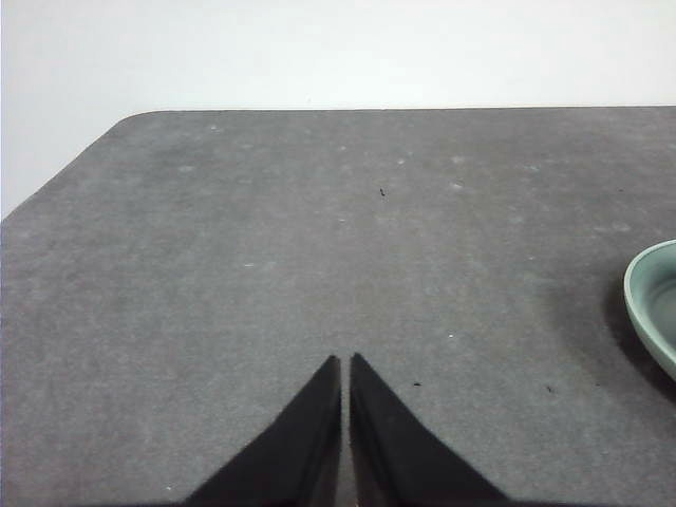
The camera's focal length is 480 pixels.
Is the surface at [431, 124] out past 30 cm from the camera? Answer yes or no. yes
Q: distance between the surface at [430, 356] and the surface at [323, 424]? ~20.7 cm
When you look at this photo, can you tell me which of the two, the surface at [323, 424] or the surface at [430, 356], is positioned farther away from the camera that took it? the surface at [430, 356]
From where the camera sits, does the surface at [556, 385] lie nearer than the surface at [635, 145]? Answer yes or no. yes
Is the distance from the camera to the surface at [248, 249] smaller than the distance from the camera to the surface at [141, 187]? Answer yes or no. yes
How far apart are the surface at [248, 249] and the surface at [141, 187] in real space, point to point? ~17.4 cm
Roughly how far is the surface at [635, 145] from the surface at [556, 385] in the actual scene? ~44.1 cm
